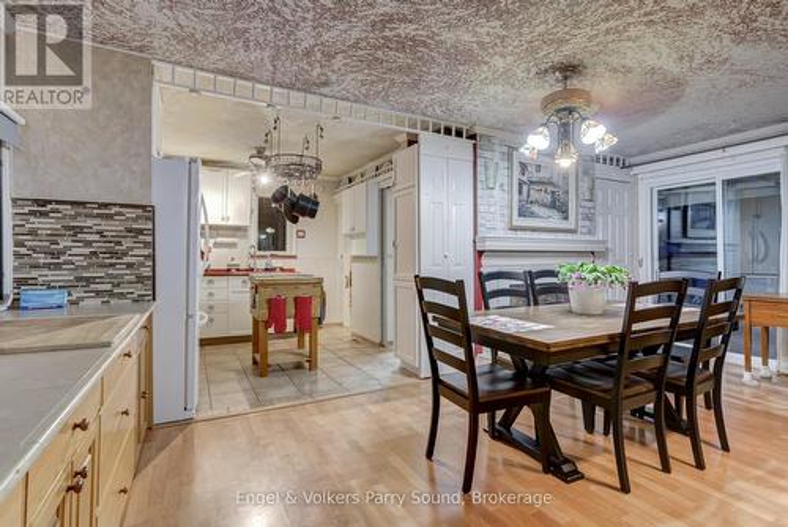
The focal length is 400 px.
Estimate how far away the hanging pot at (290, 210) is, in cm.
417.2
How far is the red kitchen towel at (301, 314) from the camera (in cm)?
392.4
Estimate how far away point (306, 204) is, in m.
4.148
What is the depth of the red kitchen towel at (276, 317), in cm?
376.4
